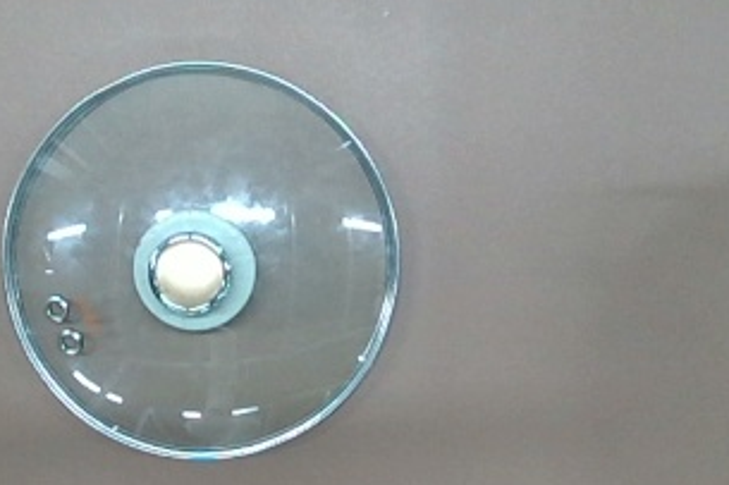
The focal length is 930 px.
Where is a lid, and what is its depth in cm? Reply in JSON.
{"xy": [199, 249], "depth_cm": 50.8}
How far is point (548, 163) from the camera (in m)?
0.554
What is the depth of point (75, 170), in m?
0.558
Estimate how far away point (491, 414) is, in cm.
57.3
